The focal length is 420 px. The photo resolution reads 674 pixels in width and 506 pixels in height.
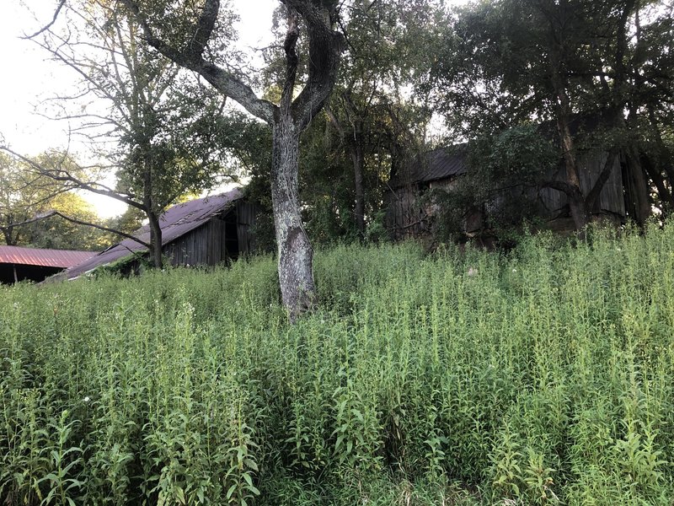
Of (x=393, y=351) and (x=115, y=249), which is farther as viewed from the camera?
(x=115, y=249)

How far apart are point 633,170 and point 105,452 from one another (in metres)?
20.1

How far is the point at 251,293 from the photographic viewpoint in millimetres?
7340

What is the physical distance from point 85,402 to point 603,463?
3.89m

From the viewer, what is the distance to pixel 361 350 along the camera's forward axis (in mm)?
3984

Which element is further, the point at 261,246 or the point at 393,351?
the point at 261,246

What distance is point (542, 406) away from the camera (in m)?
3.43

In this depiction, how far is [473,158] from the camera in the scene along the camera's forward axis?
1352 centimetres

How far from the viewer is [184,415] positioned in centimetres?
281

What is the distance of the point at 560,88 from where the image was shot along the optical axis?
44.0ft

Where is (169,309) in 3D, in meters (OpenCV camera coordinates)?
(-2.97, 0.99, 7.45)

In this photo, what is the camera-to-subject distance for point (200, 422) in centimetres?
293

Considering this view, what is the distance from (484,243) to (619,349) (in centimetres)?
1195

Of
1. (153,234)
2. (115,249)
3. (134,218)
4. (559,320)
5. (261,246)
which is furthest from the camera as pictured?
(134,218)

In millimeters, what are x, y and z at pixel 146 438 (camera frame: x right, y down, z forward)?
(-1238, 1206, 2721)

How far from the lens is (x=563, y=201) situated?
1559 cm

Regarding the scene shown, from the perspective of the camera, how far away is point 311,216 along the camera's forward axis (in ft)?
64.7

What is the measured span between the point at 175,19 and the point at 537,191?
1189 cm

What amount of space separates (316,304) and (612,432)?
4896mm

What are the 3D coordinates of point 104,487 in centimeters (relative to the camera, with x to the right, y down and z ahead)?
(-163, 165, 294)

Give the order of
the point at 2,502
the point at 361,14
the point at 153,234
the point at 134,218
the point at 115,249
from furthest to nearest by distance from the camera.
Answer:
the point at 134,218 → the point at 115,249 → the point at 153,234 → the point at 361,14 → the point at 2,502

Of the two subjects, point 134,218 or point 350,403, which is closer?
point 350,403

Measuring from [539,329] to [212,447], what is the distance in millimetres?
3335
